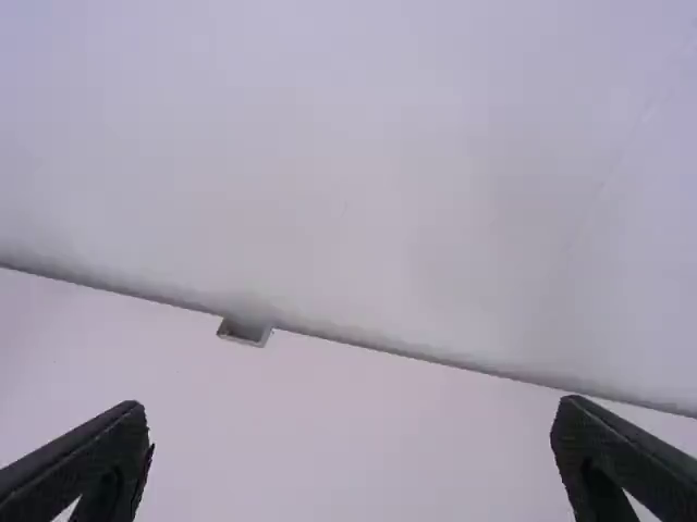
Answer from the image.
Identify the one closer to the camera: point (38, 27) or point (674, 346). Point (38, 27).
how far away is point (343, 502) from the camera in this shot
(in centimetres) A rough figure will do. About 41 centimetres.
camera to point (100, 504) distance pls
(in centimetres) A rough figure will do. About 8 centimetres.
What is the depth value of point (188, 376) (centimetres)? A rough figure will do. About 49 centimetres.
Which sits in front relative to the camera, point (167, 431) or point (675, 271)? Point (675, 271).
